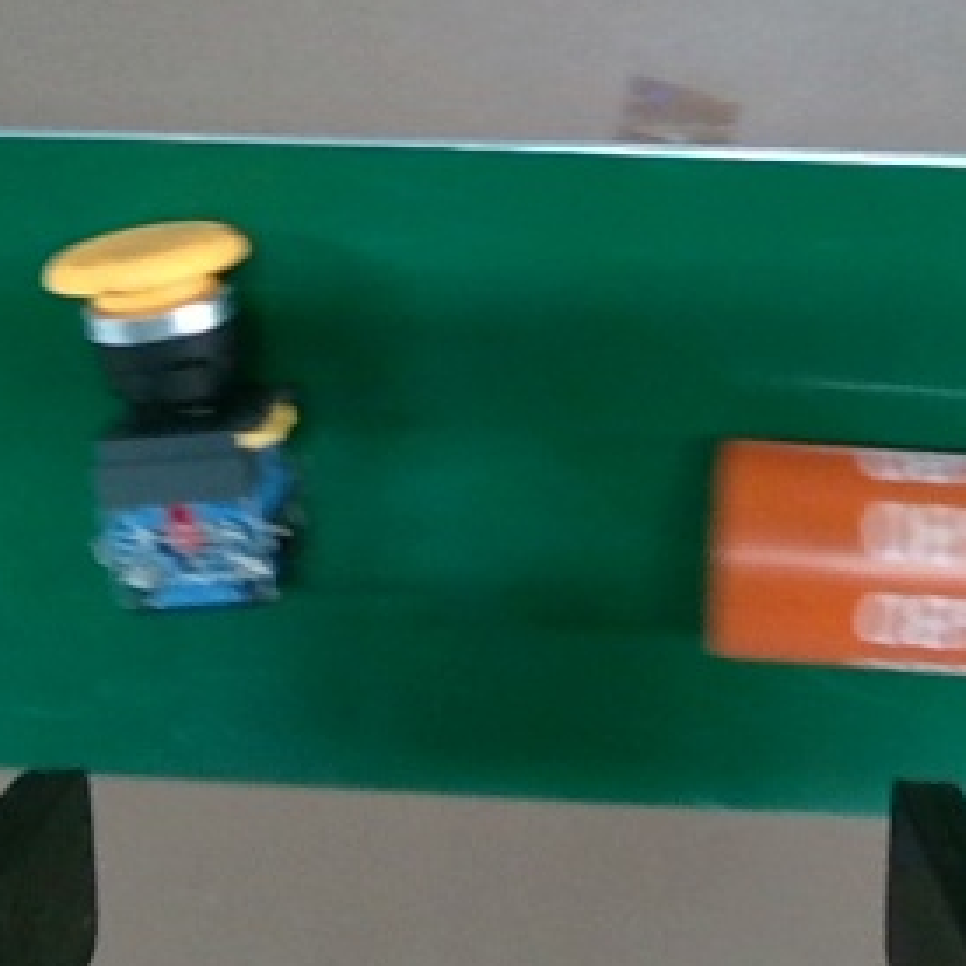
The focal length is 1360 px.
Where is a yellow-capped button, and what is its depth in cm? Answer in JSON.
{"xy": [138, 271], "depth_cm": 27.3}
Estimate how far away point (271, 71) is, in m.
0.35
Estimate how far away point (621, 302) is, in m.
0.29
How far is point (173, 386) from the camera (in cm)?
28.1
